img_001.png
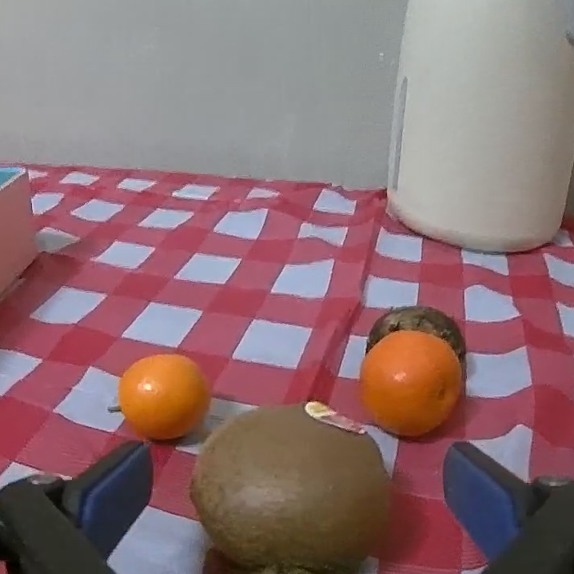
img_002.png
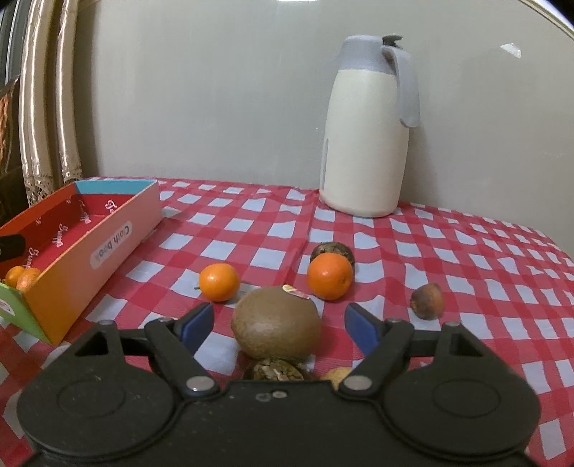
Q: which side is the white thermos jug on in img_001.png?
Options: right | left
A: right
